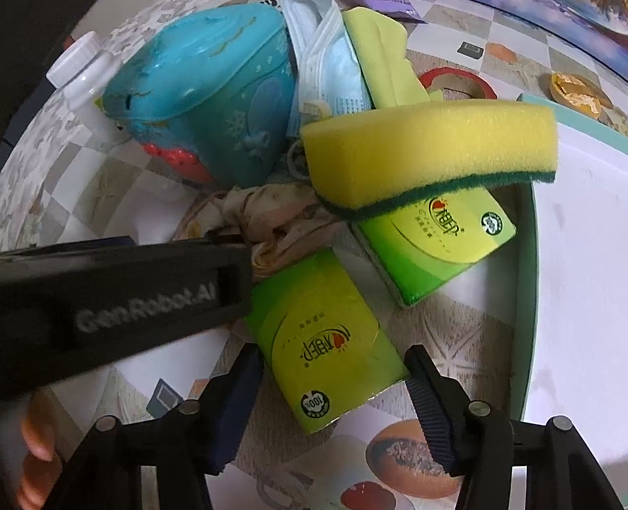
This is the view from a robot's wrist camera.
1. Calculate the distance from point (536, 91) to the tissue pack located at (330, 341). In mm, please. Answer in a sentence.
The distance is about 242 mm.
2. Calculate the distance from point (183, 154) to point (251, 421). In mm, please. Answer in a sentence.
The distance is about 130 mm.
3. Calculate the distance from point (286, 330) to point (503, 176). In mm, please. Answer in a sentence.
The distance is about 95 mm.
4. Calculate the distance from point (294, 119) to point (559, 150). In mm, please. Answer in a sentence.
The distance is about 172 mm.
